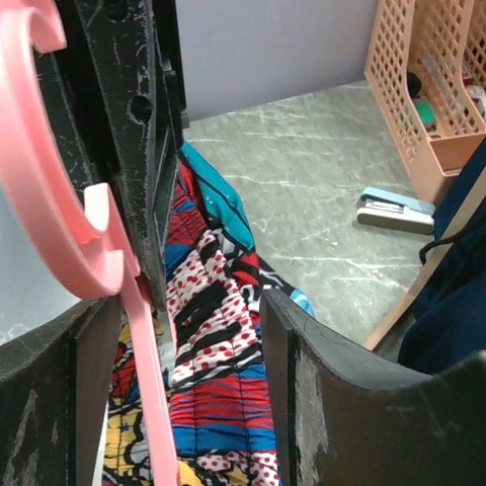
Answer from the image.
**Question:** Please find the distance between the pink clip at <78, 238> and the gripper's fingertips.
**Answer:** Around 7.3 cm to the pink clip at <78, 238>.

